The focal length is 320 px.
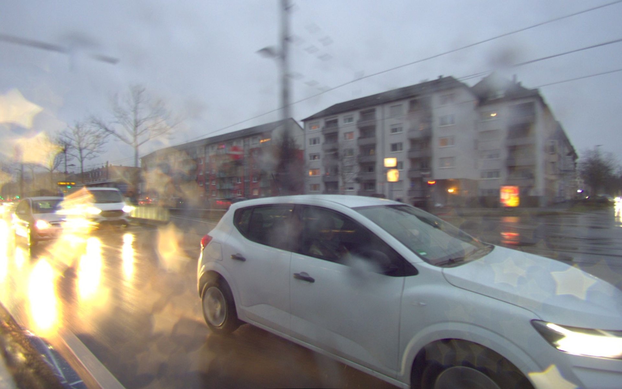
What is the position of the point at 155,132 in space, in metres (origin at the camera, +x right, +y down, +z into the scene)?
(-10.13, -3.98, 21.79)

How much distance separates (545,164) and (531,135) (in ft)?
26.4

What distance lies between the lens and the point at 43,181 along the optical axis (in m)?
11.4

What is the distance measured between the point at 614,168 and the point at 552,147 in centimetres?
822

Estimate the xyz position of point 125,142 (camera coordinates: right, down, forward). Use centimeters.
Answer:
(-1148, -314, 2051)

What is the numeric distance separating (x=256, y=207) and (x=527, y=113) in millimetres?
50231

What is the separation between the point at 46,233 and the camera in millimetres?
11324

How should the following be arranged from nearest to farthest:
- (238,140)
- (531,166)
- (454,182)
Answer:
(531,166) < (454,182) < (238,140)

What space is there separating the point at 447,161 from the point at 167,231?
3682 cm

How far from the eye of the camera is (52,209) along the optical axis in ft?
37.7

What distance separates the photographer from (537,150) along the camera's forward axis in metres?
40.9

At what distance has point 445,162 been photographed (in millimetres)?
41746

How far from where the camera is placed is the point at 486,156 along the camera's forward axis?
1773 inches

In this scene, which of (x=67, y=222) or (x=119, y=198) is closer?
(x=67, y=222)

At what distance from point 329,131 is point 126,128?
37046mm

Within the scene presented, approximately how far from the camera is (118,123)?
19869 mm

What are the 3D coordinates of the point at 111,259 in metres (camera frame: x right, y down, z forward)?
(-9.24, 3.04, 15.32)

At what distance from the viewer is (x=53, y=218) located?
11576mm

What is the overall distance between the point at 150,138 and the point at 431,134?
34606 mm

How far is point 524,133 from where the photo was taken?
1686 inches

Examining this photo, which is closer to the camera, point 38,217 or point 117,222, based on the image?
point 38,217

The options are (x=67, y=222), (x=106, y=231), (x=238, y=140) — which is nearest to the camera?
(x=67, y=222)

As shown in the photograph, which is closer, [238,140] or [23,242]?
[23,242]
